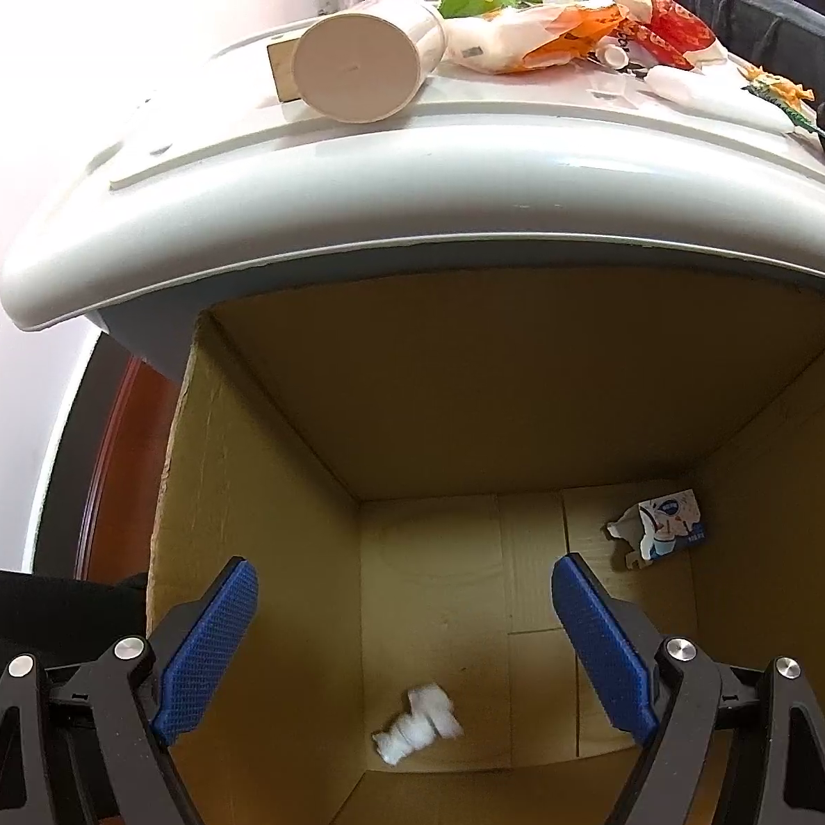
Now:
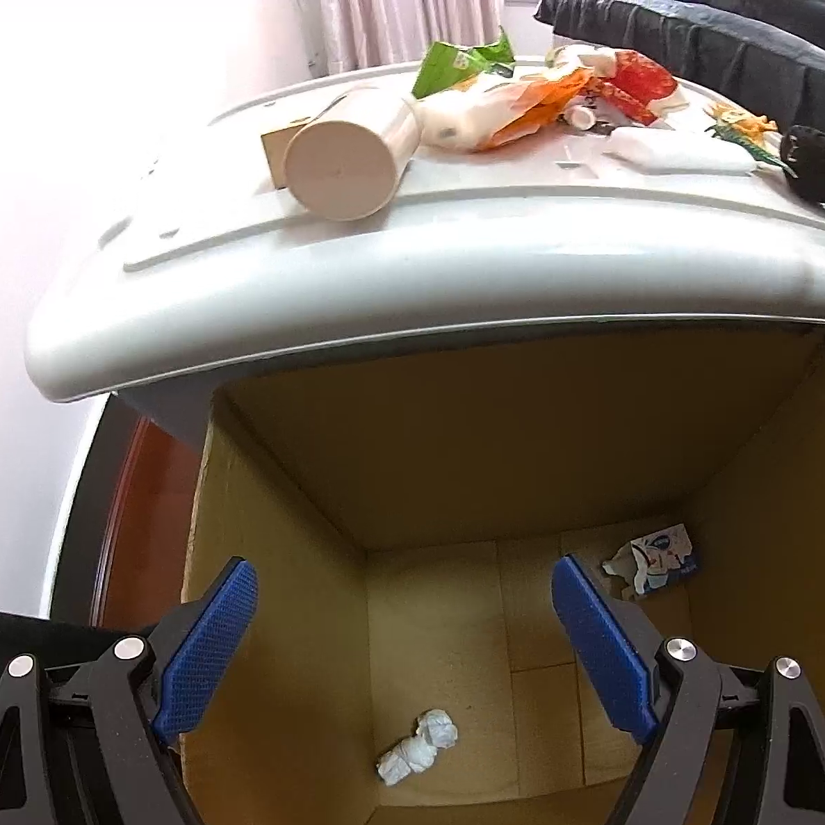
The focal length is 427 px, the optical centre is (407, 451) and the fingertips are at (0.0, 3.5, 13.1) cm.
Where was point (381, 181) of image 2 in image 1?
[402, 80]
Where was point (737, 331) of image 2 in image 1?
[768, 284]
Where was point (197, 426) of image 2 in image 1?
[180, 353]
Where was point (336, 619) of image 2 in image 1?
[328, 577]
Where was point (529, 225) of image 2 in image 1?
[561, 136]
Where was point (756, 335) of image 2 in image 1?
[786, 292]
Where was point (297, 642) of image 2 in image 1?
[285, 605]
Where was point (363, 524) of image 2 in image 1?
[359, 471]
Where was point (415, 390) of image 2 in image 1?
[428, 315]
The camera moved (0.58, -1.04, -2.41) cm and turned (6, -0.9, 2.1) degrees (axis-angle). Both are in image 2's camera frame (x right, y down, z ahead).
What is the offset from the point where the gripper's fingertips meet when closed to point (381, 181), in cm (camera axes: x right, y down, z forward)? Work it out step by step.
In image 1: (402, 80)
Lens distortion: too large to triangulate
Estimated depth ≈ 14.1 cm
Right of the camera ≈ -1.0 cm
Down from the camera ≈ -10.4 cm
From the fingertips = (right, down, depth) − fingertips = (-1.0, -10.4, 14.1) − (0.0, 3.5, 13.1) = (-1.0, -13.9, 1.0) cm
Between the fingers? no
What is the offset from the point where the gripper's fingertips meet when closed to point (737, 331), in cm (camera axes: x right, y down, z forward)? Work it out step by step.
In image 1: (768, 284)
Lens distortion: too large to triangulate
Estimated depth ≈ 15.8 cm
Right of the camera ≈ 16.3 cm
Down from the camera ≈ -5.9 cm
From the fingertips = (right, down, depth) − fingertips = (16.3, -5.9, 15.8) − (0.0, 3.5, 13.1) = (16.3, -9.4, 2.7) cm
Between the fingers? no
